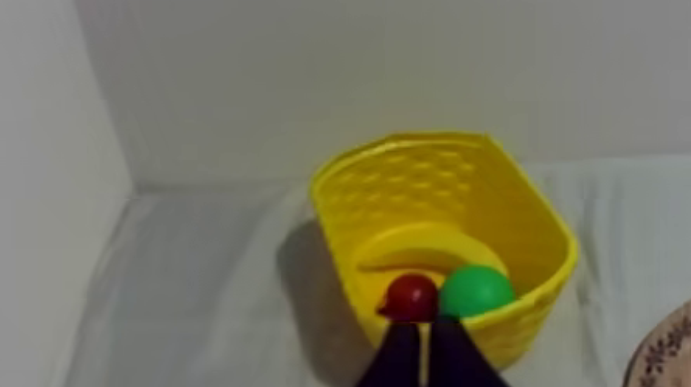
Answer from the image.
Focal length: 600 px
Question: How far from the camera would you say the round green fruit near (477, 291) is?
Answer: 18.5 inches

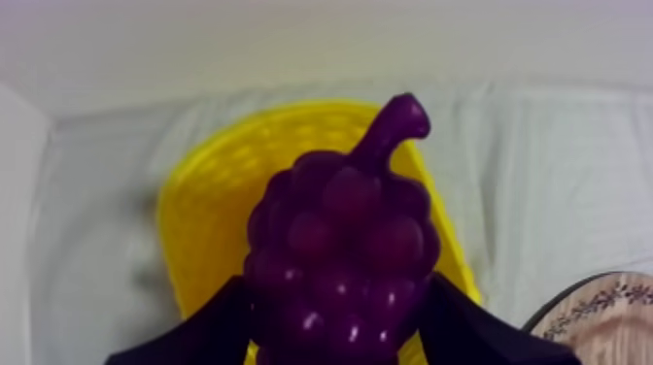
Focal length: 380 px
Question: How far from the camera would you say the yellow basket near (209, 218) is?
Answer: 11.2 inches

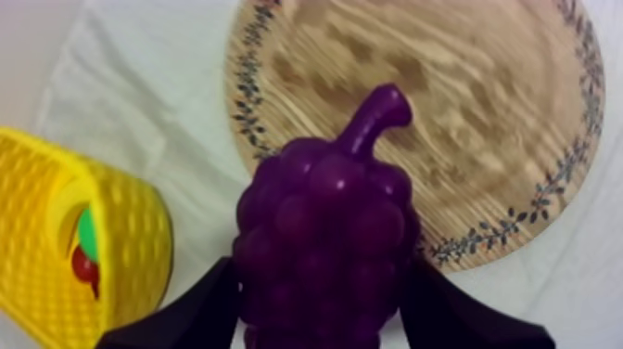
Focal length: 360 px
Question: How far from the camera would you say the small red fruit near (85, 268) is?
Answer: 12.2 inches

